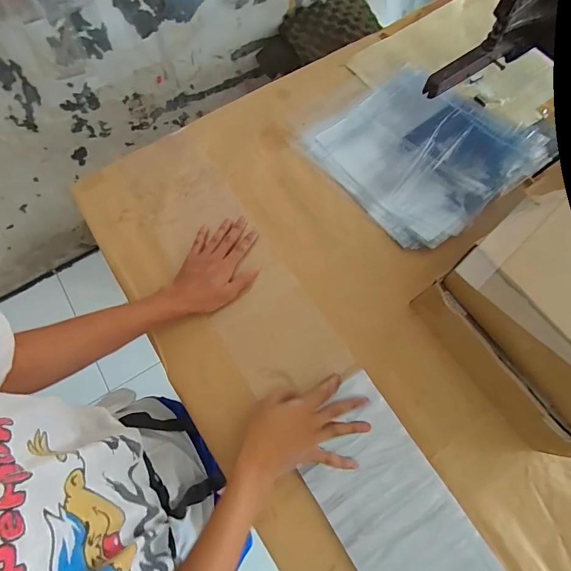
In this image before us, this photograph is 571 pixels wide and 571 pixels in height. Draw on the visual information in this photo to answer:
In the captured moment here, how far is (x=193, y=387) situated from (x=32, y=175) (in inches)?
39.04

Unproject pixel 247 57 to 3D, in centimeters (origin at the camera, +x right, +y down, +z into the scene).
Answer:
(-12.5, -75.0, 114.5)

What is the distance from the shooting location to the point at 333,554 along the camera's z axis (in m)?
0.434

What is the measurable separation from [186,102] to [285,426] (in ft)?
3.705

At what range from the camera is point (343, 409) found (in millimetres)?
467

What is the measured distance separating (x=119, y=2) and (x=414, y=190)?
33.55 inches

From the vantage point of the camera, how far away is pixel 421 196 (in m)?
0.568

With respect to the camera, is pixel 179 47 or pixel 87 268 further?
pixel 87 268

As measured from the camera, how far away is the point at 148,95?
3.527ft

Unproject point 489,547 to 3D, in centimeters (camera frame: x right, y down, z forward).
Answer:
(24.6, 31.6, 42.0)

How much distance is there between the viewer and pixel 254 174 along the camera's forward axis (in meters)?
0.593

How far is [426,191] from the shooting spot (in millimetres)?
571

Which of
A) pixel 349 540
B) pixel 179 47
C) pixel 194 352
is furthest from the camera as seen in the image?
pixel 179 47

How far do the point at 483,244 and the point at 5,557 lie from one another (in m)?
0.432

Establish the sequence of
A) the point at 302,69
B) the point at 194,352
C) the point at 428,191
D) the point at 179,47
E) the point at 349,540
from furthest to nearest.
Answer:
the point at 179,47 > the point at 302,69 > the point at 428,191 > the point at 194,352 > the point at 349,540

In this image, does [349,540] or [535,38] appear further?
[535,38]

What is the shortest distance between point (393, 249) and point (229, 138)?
1.104ft

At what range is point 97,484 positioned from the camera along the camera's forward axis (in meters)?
0.279

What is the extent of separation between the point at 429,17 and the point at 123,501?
3.078ft

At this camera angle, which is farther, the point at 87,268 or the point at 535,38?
the point at 87,268

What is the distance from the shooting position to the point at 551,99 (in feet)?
2.119

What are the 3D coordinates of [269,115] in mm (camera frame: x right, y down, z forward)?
(-28, -298, 610)

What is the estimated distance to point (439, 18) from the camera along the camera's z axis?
703 mm
